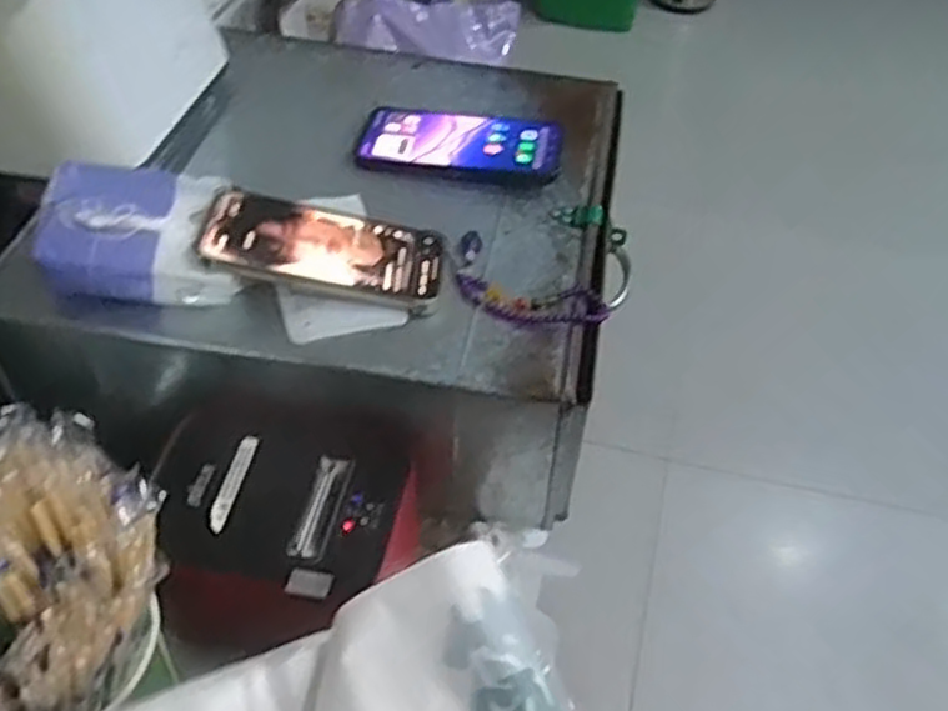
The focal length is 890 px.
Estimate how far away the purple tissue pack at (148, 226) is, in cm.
59.4
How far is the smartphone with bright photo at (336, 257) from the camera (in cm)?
60.5
